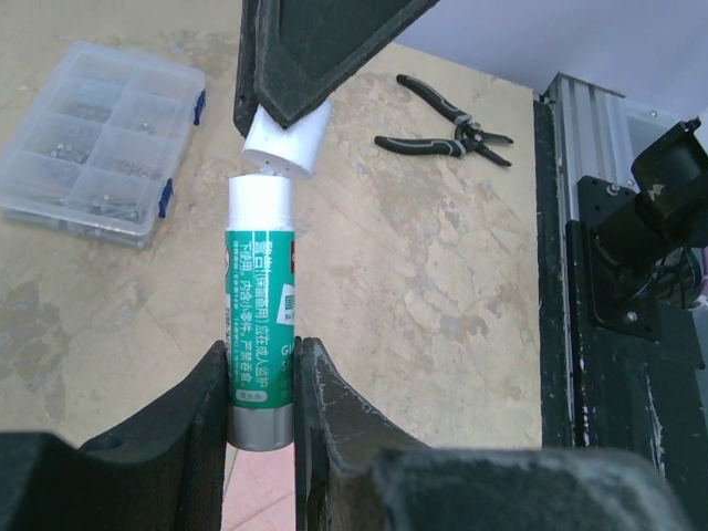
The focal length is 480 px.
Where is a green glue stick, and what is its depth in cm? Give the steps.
Position in the image: (259, 235)
Endpoints: (260, 174), (260, 450)
Apparent size = 450 - 174 = 276 px
Real size ~ 7.3 cm
Depth = focal length * real size / apparent size = 480 * 7.3 / 276 = 12.7 cm
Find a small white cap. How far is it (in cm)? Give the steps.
Position in the image: (281, 149)
Endpoints: (252, 123), (321, 143)
Apparent size = sqrt((321 - 252)**2 + (143 - 123)**2) = 72 px
Real size ~ 1.9 cm
Depth = focal length * real size / apparent size = 480 * 1.9 / 72 = 12.7 cm
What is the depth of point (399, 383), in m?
0.393
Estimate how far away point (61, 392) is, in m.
0.342
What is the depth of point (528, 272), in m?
0.481
